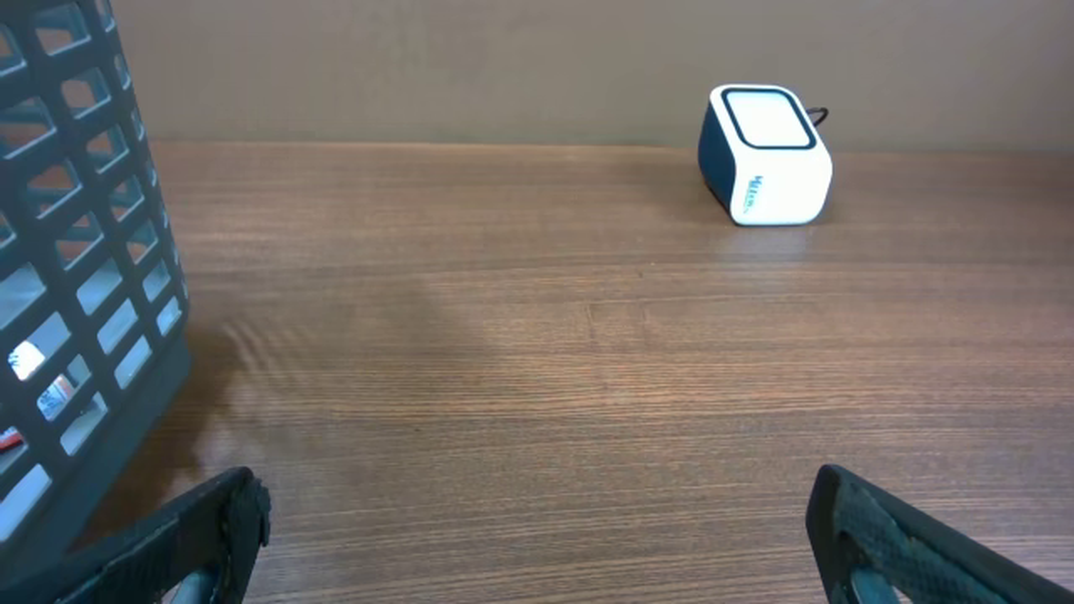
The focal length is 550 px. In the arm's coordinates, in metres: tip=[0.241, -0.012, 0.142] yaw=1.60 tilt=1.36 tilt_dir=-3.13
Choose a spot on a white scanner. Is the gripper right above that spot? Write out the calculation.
White scanner: at (762, 151)
Spot straight below the gripper: below the picture
Offset right in the picture ≈ 0.199 m
Offset up in the picture ≈ 0.392 m
Picture right, in the arm's axes = (cos(yaw), sin(yaw)) = (cos(1.60), sin(1.60)) = (-0.029, 1.000)
Picture up, in the arm's axes = (-sin(yaw), cos(yaw)) = (-1.000, -0.029)
Move = offset right × picture right + offset up × picture up = 0.199 × (-0.029, 1.000) + 0.392 × (-1.000, -0.029) = (-0.398, 0.188) m
Goal = tip + move = (0.241, -0.012) + (-0.398, 0.188) = (-0.157, 0.176) m
Length of the move = √((-0.398)² + 0.188²) = 0.440 m
Lined up (within 0.02 m)? 0.440 ≥ 0.02, so no
